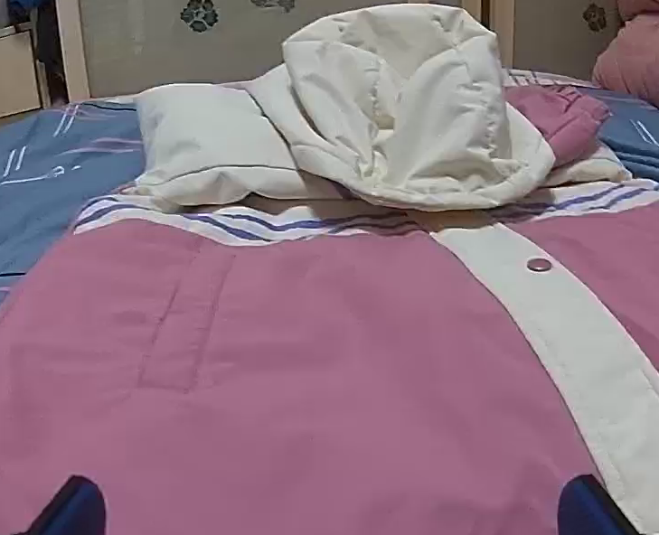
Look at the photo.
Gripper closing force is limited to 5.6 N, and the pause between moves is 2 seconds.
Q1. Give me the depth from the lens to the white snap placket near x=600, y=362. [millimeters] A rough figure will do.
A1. 231 mm

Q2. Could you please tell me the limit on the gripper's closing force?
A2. 5.6 N

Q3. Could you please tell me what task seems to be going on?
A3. Folding or laying out clothing

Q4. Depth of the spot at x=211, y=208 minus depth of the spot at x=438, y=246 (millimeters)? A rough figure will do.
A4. 79 mm

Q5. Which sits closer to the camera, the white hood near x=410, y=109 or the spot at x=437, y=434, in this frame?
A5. The spot at x=437, y=434

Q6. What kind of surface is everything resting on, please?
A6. A bed

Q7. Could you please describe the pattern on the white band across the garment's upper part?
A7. Wavy blue-purple stripes

